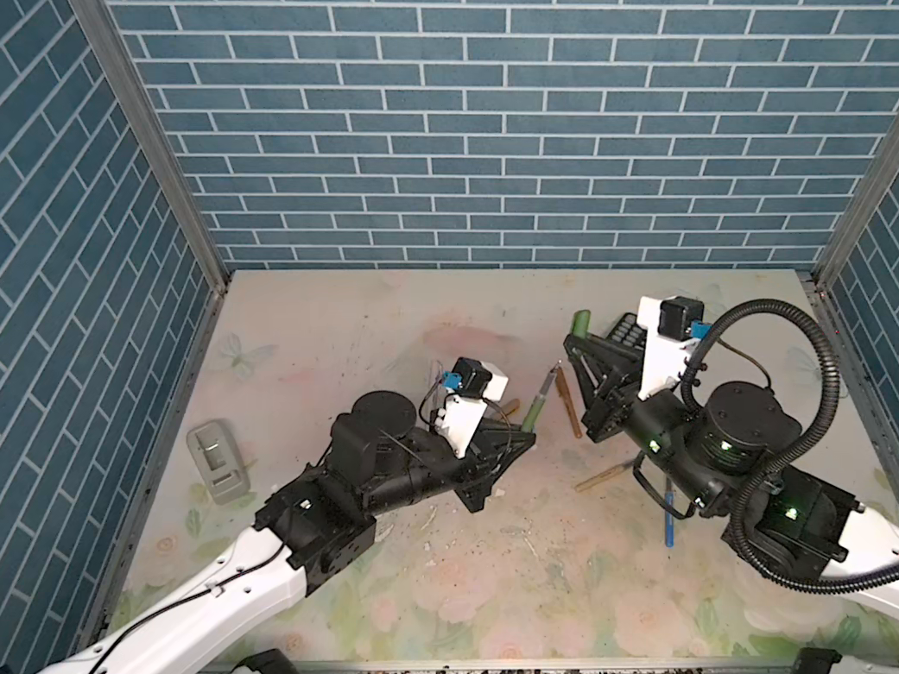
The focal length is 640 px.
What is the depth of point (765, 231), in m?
1.196
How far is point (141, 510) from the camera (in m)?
0.983
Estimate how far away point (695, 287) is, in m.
1.227
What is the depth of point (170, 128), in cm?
102.4
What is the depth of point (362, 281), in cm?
123.3
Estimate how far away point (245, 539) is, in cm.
51.7
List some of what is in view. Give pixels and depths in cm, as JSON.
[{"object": "grey stapler", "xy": [213, 445], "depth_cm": 96.9}]
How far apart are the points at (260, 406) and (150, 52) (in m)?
0.561
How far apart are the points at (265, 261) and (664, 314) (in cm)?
94.7
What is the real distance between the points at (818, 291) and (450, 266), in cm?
73.1
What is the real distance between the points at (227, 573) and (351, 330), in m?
0.695
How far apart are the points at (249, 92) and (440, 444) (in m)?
0.682
